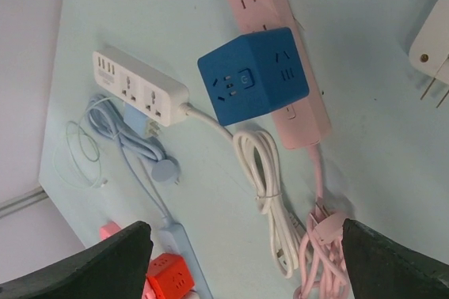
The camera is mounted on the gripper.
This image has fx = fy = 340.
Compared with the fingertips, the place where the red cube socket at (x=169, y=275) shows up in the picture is lower.
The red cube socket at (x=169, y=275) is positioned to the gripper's left.
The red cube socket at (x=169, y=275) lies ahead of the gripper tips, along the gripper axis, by 5.7 inches.
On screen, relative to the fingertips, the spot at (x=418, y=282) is lower.
